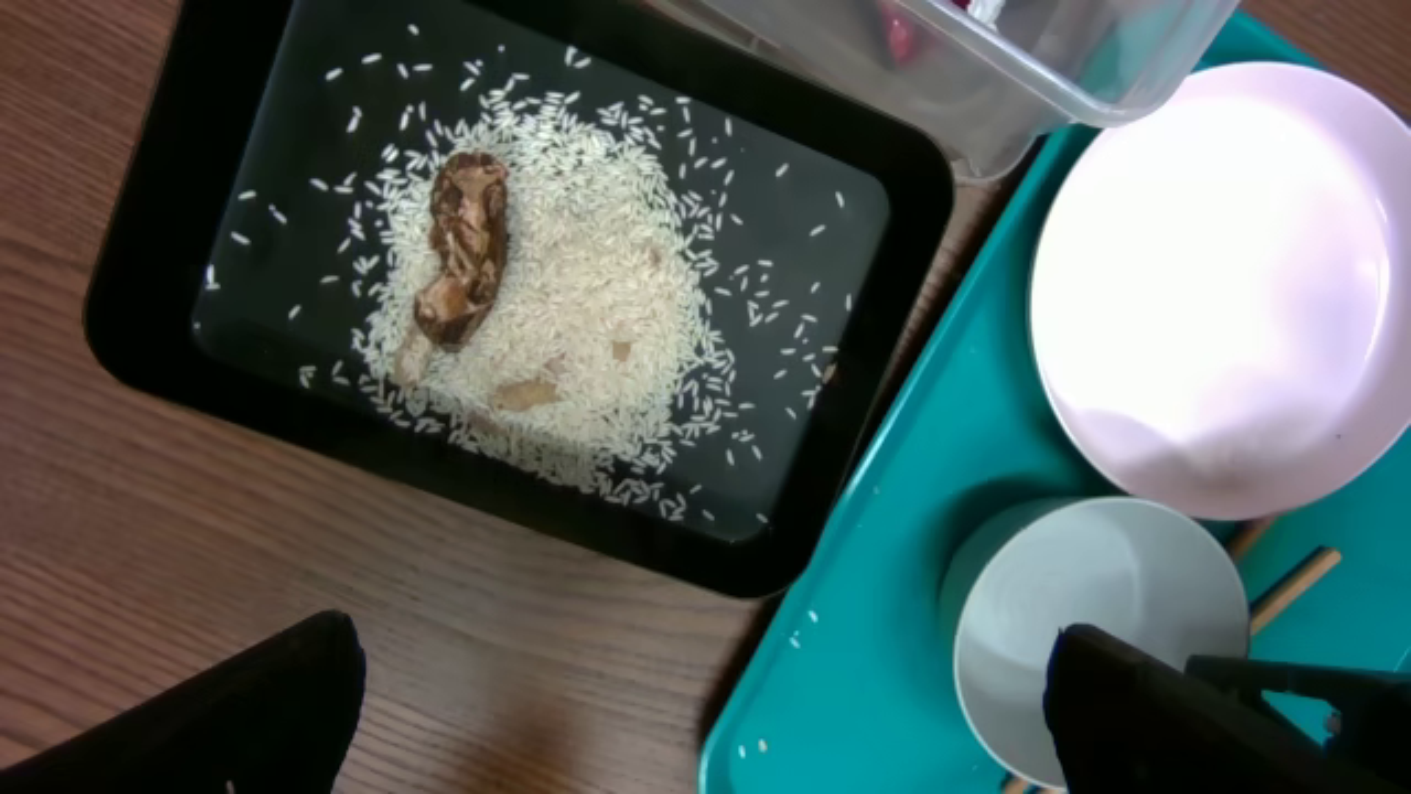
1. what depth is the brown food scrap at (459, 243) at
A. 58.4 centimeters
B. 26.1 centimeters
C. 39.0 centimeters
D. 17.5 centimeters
B. 26.1 centimeters
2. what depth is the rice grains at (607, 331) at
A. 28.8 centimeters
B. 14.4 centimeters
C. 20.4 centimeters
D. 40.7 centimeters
A. 28.8 centimeters
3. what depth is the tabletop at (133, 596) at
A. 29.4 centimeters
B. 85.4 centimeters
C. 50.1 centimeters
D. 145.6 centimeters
A. 29.4 centimeters
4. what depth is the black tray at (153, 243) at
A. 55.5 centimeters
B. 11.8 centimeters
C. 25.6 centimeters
C. 25.6 centimeters
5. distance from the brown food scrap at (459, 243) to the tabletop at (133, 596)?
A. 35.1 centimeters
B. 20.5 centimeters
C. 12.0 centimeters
B. 20.5 centimeters
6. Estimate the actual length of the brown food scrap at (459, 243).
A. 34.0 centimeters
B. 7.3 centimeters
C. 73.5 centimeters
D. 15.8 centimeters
B. 7.3 centimeters
